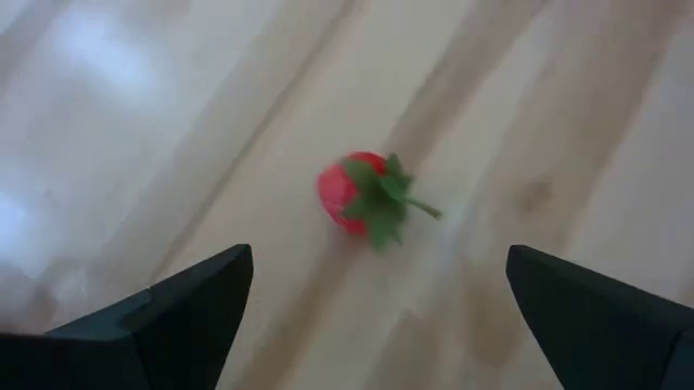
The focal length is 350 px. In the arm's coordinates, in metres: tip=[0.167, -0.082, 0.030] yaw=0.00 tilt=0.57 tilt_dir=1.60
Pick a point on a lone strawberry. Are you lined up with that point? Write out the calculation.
Lone strawberry: pixel (363, 197)
Spot straight below the gripper: (375, 264)
Gap right in the picture ~ -0.005 m
Gap up in the picture ~ 0.025 m
Picture right, in the arm's axes = (cos(yaw), sin(yaw)) = (cos(0.00), sin(0.00)) = (1.000, 0.000)
Picture up, in the arm's axes = (-sin(yaw), cos(yaw)) = (0.000, 1.000)
Move = gap right * picture right + gap up * picture up = -0.005 * (1.000, 0.000) + 0.025 * (0.000, 1.000) = (-0.005, 0.025) m
Target = tip + move = (0.167, -0.082) + (-0.005, 0.025) = (0.162, -0.057) m
Length of the move = sqrt((-0.005)**2 + 0.025**2) = 0.025 m
Lined up (within 0.02 m)? 0.025 >= 0.02, so no
